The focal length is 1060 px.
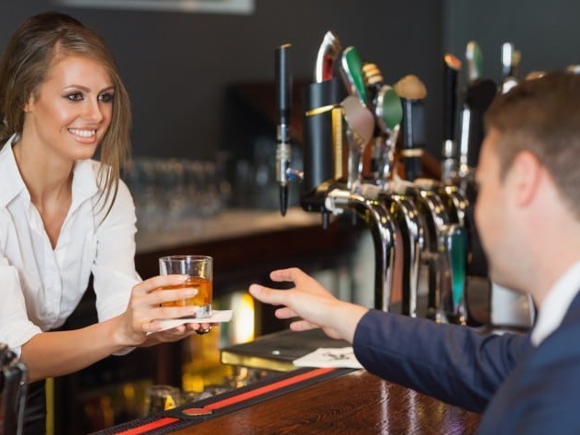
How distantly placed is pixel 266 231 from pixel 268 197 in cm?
67

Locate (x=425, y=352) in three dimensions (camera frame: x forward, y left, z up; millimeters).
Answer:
(1695, -215, -215)

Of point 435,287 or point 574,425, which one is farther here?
point 435,287

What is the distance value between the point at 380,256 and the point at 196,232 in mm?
2096

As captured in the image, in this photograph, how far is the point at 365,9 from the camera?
6.22m

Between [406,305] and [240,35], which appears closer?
[406,305]

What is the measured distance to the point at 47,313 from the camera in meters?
2.35

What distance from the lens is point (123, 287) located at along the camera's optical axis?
2.37 metres

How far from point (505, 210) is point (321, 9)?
4637 millimetres

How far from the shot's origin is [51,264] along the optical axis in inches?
92.1

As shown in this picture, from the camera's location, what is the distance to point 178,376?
405cm

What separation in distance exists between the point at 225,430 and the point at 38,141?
34.3 inches

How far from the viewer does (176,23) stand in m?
5.00

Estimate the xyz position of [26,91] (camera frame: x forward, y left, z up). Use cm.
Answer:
(226, 57, 27)

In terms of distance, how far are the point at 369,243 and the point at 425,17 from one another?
2.15 metres

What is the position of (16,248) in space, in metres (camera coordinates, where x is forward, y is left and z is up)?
(2.24, 0.58, -0.07)

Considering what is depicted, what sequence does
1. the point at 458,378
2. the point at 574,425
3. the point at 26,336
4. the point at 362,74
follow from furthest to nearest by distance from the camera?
the point at 362,74 → the point at 26,336 → the point at 458,378 → the point at 574,425

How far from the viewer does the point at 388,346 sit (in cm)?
171

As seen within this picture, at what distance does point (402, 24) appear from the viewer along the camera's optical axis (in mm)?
6585

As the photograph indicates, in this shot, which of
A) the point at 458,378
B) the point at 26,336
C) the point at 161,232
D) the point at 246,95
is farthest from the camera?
the point at 246,95

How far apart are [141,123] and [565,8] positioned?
3049 mm

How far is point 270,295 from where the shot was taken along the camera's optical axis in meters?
1.78
